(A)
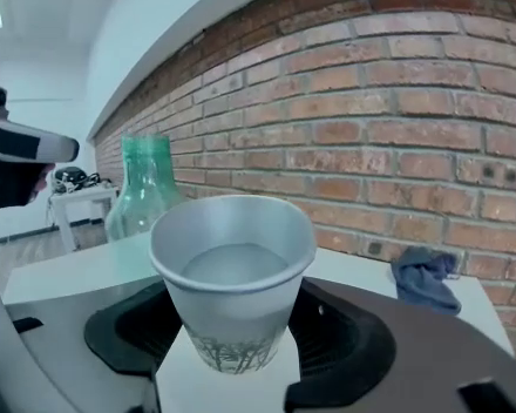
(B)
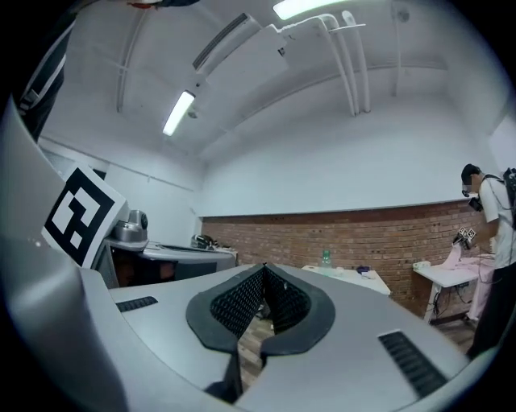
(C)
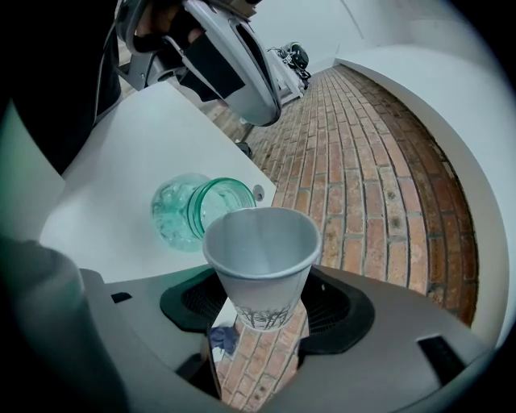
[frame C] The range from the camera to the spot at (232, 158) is 38 centimetres.
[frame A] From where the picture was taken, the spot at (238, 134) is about 47 centimetres away.
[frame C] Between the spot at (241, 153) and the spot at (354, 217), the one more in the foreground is the spot at (354, 217).
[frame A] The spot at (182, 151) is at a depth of 63 centimetres.
